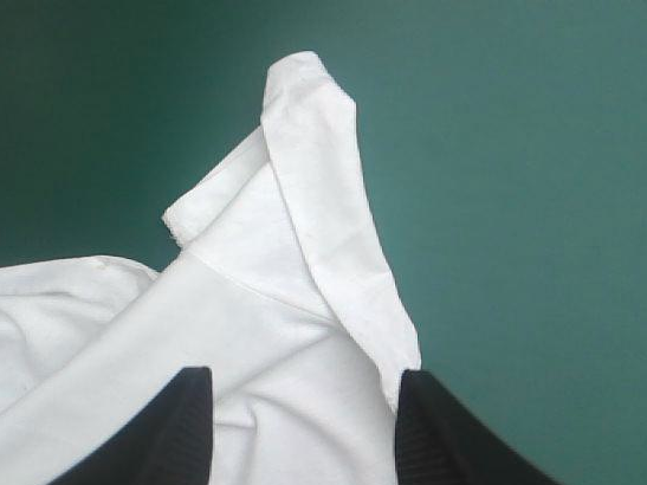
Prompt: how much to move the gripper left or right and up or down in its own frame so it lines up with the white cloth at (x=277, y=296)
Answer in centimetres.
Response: The alignment correction needed for the white cloth at (x=277, y=296) in gripper coordinates is 1.4 cm to the left and 6.6 cm down.

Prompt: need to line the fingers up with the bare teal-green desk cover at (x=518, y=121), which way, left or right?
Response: In this image, the bare teal-green desk cover at (x=518, y=121) sits on the gripper's right.

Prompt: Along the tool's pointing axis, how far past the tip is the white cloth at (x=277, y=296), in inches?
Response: For the fingertips to be even with the white cloth at (x=277, y=296), the arm must advance 7.9 in.

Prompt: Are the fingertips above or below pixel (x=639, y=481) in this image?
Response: The fingertips appear above pixel (x=639, y=481) in the image.

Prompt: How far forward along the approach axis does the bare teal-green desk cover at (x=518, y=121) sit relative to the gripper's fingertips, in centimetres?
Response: The gripper's remaining advance to be level with the bare teal-green desk cover at (x=518, y=121) is 23.9 cm.

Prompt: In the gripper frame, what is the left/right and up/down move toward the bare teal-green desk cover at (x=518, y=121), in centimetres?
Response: Aligning the claw with the bare teal-green desk cover at (x=518, y=121) in the gripper's frame takes 12.4 cm to the right and 2.7 cm up.

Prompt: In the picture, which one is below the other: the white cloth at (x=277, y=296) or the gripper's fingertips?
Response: The gripper's fingertips appear below the white cloth at (x=277, y=296) in the picture.

